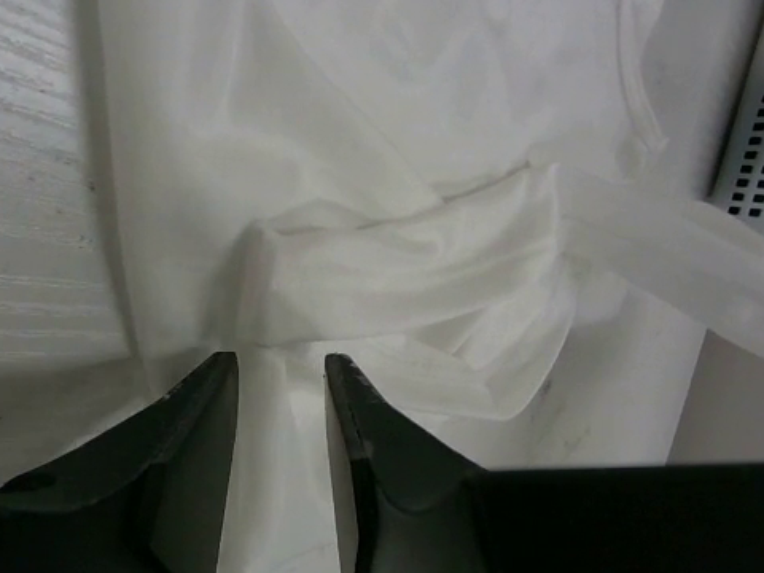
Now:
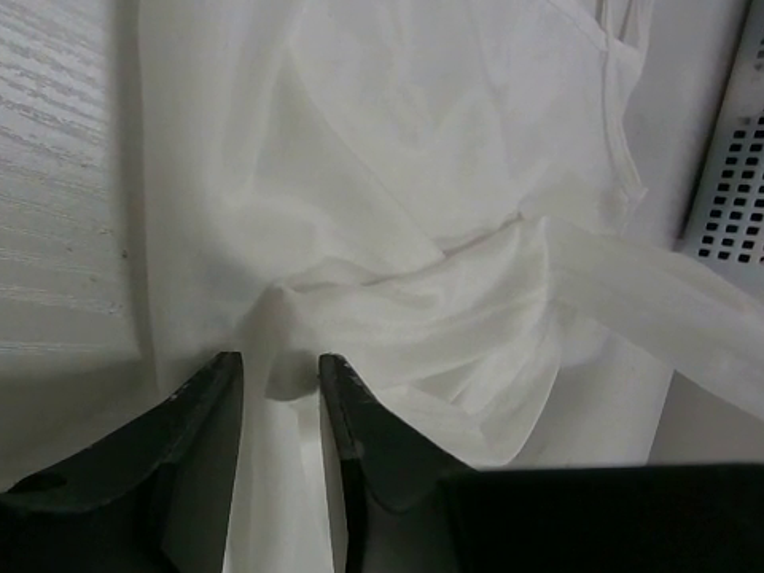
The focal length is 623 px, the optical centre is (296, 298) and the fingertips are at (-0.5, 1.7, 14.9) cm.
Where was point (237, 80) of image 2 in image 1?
[205, 5]
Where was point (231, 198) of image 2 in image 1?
[201, 129]
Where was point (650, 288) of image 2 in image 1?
[667, 238]
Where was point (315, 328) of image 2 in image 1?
[301, 273]
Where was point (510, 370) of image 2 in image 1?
[518, 323]
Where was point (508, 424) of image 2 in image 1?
[516, 379]
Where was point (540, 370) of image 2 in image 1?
[552, 324]
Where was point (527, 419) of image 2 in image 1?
[536, 374]
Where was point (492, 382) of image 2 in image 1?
[498, 336]
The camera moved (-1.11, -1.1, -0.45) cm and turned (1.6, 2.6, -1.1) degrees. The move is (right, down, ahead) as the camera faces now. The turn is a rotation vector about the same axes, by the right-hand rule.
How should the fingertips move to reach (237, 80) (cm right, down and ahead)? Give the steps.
Same point in image 1: (205, 5)
Lens distortion: small
Corrected for the turn = (205, 5) rotated by (-1.6, -2.6, 1.1) degrees = (183, 22)
Shift in y = 22 - 80 = -58 px
Pixels from centre = 22 - 298 = -276 px
Depth = (focal length · move down - pixels from centre · move ahead) / shift = (623 · (-1.1) - (-276) · (-0.45)) / (-58) = (-685.3 - 124.2) / (-58) = -809.5 / (-58) = 14.0 cm
Right of the camera = (x - centre x) · depth / focal length = (237 - 296) · 14.0 / 623 = -1.3 cm
Down from the camera = (y - centre y) · depth / focal length = (80 - 298) · 14.0 / 623 = -4.9 cm
From the fingertips = (right, down, depth) - fingertips = (-1.3, -4.9, 14.0) - (-0.5, 1.7, 14.9) = (-0.8, -6.6, -0.9) cm
Is that point where the fingertips would close? no
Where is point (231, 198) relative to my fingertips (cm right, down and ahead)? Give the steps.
Same point in image 1: (201, 129)
Lens distortion: small
Corrected for the turn = (201, 129) rotated by (-1.6, -2.6, 1.1) degrees = (176, 144)
Shift in x = 176 - 231 = -55 px
Pixels from centre = 176 - 296 = -120 px
Depth = (focal length · move right - pixels from centre · move ahead) / shift = (623 · (-1.11) - (-120) · (-0.45)) / (-55) = (-691.53 - 54) / (-55) = -745.53 / (-55) = 13.6 cm
Right of the camera = (x - centre x) · depth / focal length = (231 - 296) · 13.6 / 623 = -1.4 cm
Down from the camera = (y - centre y) · depth / focal length = (198 - 298) · 13.6 / 623 = -2.2 cm
From the fingertips = (right, down, depth) - fingertips = (-1.4, -2.2, 13.6) - (-0.5, 1.7, 14.9) = (-0.9, -3.9, -1.3) cm
Is that point where the fingertips would close? no
